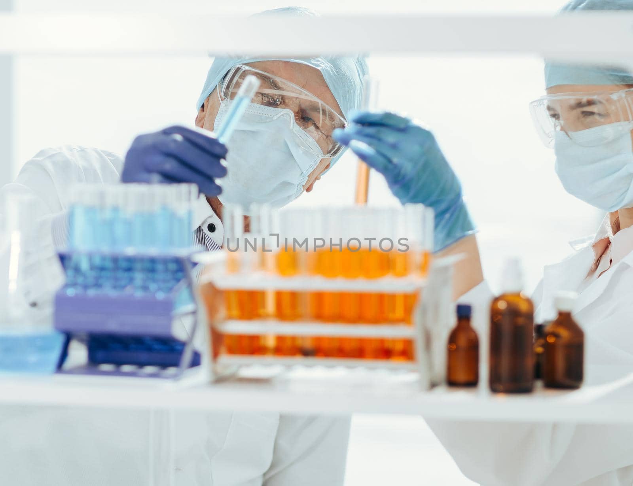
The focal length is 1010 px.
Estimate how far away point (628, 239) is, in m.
1.45
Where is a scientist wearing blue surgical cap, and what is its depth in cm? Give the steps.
Position in the image: (261, 134)
Edge pixels: (126, 182), (365, 73)
Apparent size = sqrt((365 - 126)**2 + (182 - 73)**2) = 263 px
Real size ~ 37.1 cm
Depth = focal length * real size / apparent size = 1010 * 37.1 / 263 = 142.5 cm
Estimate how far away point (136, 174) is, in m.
1.06
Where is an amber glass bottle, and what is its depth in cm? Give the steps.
Position in the image: (511, 335)
Edge pixels: (511, 392), (512, 259)
Apparent size = sqrt((512 - 511)**2 + (392 - 259)**2) = 133 px
Real size ~ 12.2 cm
Depth = focal length * real size / apparent size = 1010 * 12.2 / 133 = 92.6 cm
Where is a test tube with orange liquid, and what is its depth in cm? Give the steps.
Position in the image: (264, 265)
Edge pixels: (262, 205), (266, 353)
Apparent size = sqrt((266 - 262)**2 + (353 - 205)**2) = 148 px
Real size ~ 14.2 cm
Depth = focal length * real size / apparent size = 1010 * 14.2 / 148 = 96.9 cm
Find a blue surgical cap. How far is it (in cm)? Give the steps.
Position in the image: (328, 66)
Edge pixels: (215, 59), (361, 78)
Apparent size = sqrt((361 - 215)**2 + (78 - 59)**2) = 147 px
Real size ~ 21.9 cm
Depth = focal length * real size / apparent size = 1010 * 21.9 / 147 = 150.5 cm
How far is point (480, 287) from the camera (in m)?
1.11
